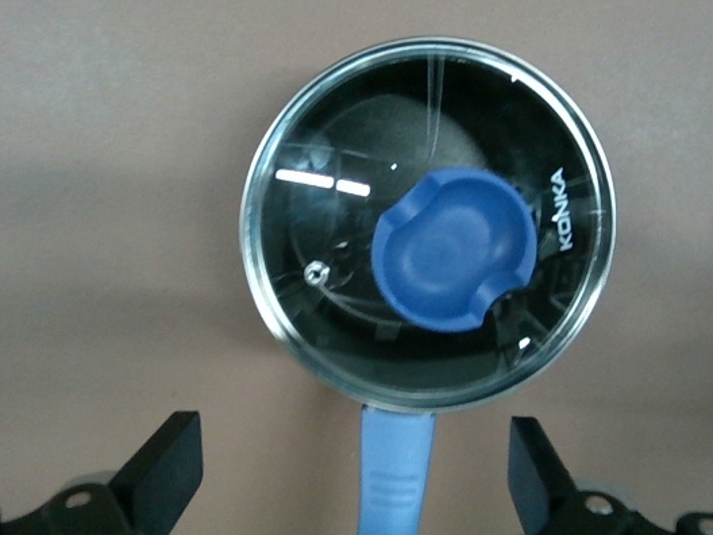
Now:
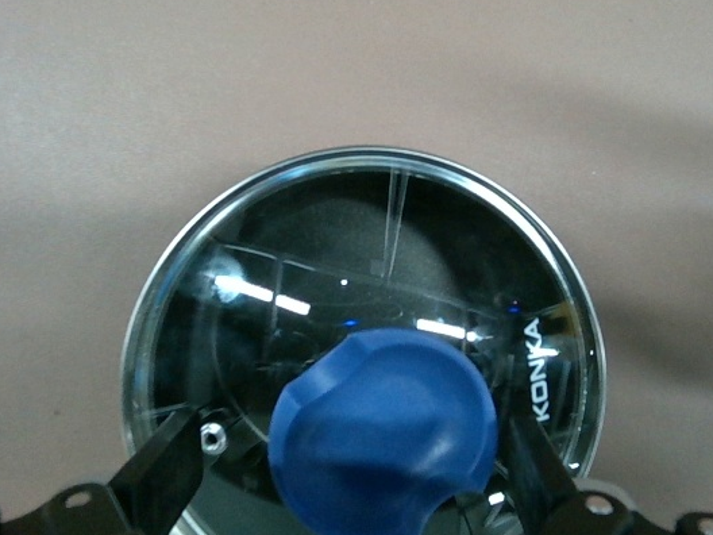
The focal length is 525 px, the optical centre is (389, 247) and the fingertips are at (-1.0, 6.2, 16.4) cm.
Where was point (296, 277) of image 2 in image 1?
[353, 164]
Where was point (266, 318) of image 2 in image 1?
[332, 201]
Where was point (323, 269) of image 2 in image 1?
[375, 156]
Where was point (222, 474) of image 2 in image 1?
[322, 316]
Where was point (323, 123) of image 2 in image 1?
[364, 28]
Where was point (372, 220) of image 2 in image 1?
[413, 112]
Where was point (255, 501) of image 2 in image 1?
[348, 337]
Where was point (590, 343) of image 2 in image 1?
[607, 205]
